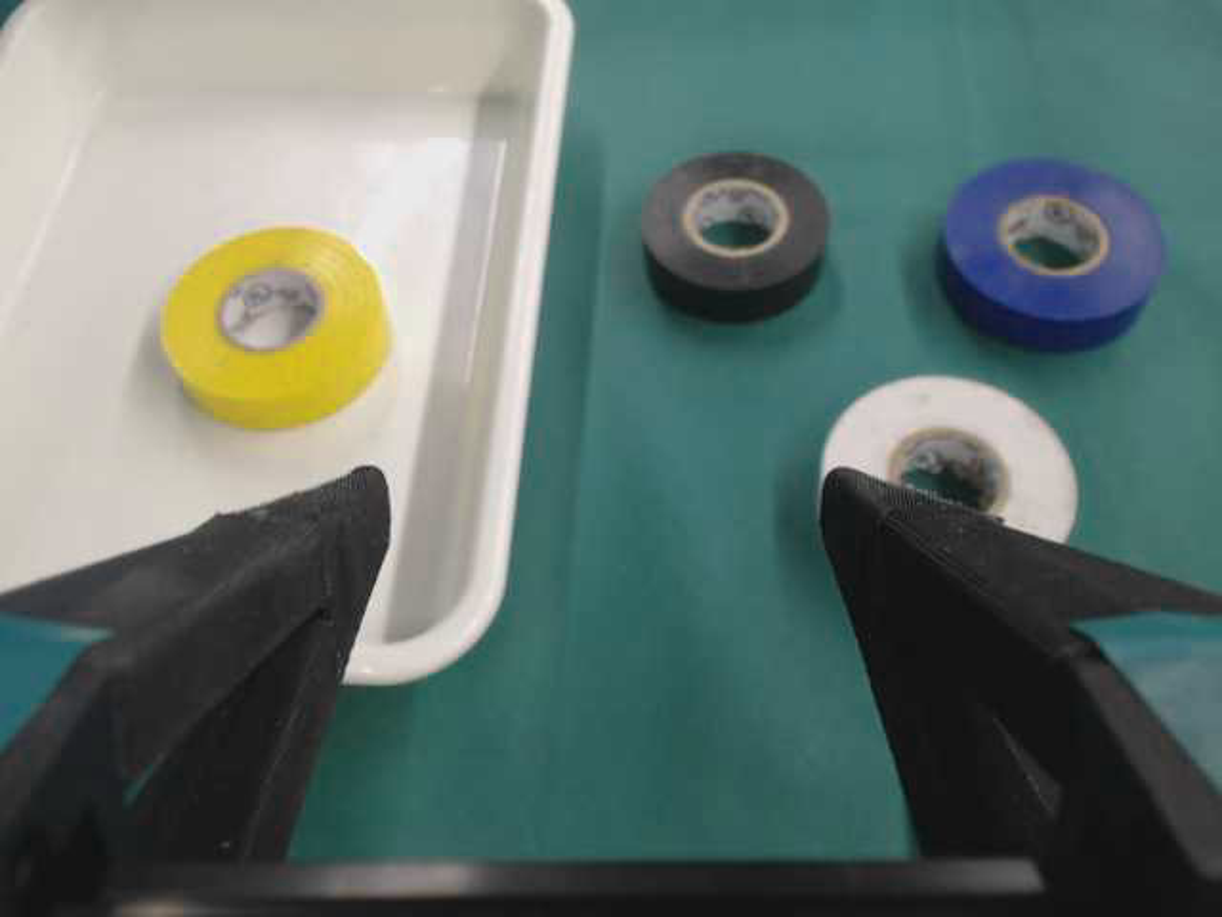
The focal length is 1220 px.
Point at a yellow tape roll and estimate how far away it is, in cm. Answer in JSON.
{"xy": [273, 325], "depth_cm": 43.1}
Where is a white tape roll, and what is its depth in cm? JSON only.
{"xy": [961, 440], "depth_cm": 38.5}
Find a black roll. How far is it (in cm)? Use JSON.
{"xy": [715, 281], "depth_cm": 42.3}
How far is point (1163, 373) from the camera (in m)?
0.415
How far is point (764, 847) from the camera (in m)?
0.337
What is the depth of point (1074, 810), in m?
0.098
